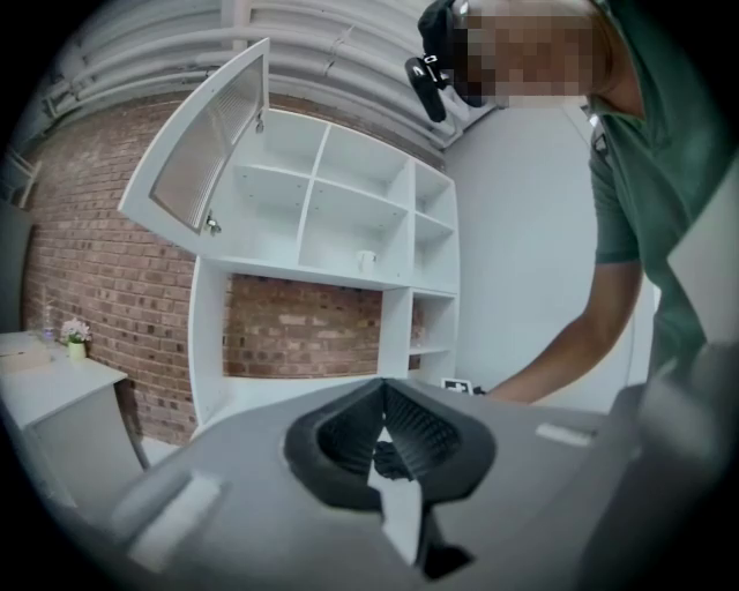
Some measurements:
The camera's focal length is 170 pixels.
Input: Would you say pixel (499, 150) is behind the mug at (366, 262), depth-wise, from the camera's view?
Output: Yes.
